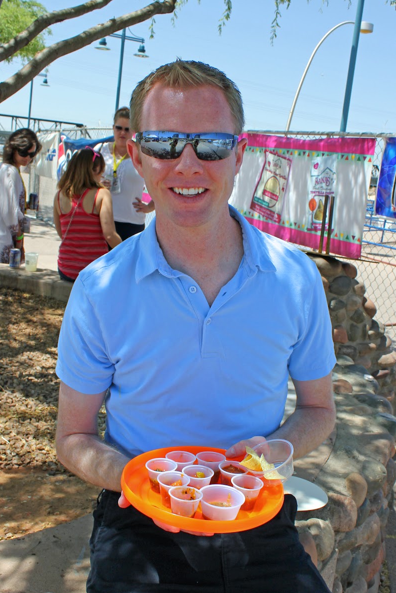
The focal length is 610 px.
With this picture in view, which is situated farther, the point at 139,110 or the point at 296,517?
the point at 296,517

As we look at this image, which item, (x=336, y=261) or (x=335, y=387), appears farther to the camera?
(x=336, y=261)

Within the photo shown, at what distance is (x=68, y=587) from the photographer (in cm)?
216

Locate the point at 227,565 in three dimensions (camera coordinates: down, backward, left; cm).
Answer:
(70, -159, -8)

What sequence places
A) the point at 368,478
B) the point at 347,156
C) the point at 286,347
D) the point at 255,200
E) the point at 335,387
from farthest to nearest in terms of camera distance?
the point at 255,200, the point at 347,156, the point at 335,387, the point at 368,478, the point at 286,347

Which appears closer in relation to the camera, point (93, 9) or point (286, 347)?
point (286, 347)

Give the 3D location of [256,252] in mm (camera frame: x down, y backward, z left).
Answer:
(-137, -1859, -180)

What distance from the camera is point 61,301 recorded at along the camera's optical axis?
675 cm

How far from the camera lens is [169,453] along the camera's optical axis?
1650 mm

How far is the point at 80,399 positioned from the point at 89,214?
149 inches

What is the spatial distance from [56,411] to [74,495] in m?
1.19

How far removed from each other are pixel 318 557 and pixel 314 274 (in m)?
1.11

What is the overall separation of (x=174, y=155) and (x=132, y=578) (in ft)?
3.81

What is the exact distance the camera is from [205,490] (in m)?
1.51

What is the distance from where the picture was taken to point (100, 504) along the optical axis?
185cm

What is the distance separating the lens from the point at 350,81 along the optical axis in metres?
11.3

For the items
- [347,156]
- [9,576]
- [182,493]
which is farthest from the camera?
[347,156]

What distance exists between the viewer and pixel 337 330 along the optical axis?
5092 mm

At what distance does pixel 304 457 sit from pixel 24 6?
79.5 ft

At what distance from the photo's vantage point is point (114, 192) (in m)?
6.03

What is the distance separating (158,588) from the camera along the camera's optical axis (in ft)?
5.07

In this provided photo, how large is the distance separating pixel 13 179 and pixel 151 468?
17.3 ft

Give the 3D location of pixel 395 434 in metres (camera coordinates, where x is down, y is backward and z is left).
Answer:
(0.83, -3.64, -1.19)
